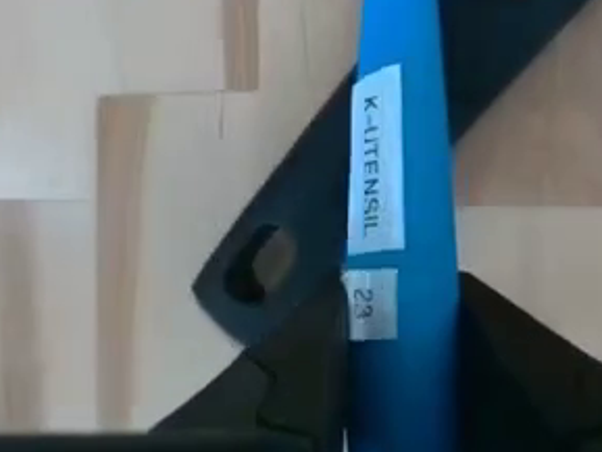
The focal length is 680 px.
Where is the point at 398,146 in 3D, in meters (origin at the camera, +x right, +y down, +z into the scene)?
(0.014, -0.011, 0.093)

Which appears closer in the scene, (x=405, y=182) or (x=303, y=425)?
(x=303, y=425)

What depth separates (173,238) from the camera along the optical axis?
0.165 m

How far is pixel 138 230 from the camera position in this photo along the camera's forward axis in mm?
168

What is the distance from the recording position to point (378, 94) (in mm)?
95

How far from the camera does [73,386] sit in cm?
17.7

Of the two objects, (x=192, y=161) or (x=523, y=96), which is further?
(x=192, y=161)

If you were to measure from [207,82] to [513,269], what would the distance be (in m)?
0.081

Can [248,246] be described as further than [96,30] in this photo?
No

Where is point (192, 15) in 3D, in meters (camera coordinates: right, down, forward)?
(-0.026, -0.050, 0.159)

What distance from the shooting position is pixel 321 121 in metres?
0.135

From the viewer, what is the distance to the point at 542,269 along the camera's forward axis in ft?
0.449

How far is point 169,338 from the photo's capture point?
0.547 feet

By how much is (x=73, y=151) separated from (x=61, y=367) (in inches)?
2.18

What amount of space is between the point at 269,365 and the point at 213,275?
0.243 feet

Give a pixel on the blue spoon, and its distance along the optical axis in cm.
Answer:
(394, 119), 9.3 cm

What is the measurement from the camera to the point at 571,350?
0.246 ft

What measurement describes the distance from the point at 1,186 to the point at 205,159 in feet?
0.196
